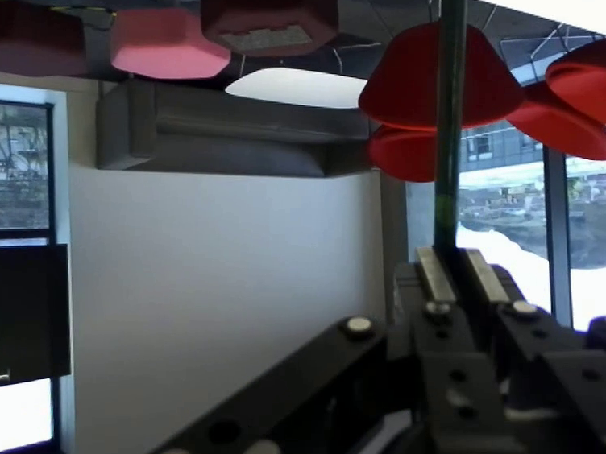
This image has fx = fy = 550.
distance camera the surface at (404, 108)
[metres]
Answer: 2.13 m
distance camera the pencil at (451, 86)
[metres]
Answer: 0.16 m
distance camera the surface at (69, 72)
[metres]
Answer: 2.53 m
